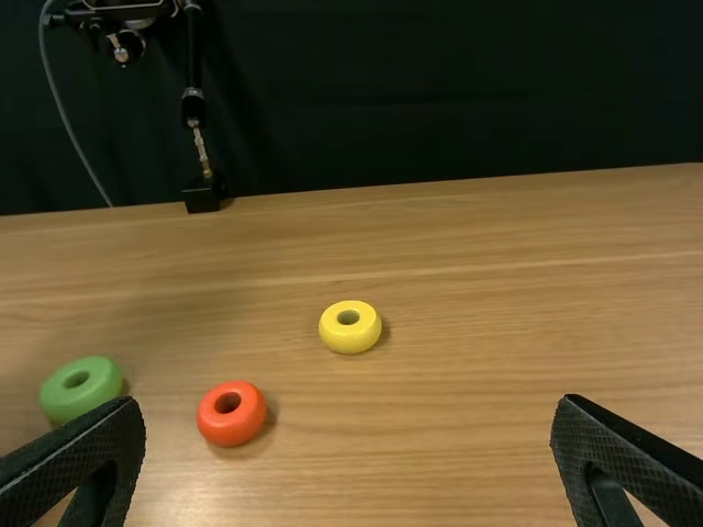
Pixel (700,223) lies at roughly 442 millimetres from the camera.
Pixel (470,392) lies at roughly 286 millimetres from the camera.
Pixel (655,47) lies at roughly 589 millimetres from the camera.
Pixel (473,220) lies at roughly 496 millimetres from the camera.
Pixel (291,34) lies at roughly 608 millimetres from the camera.
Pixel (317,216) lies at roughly 542 millimetres from the camera.
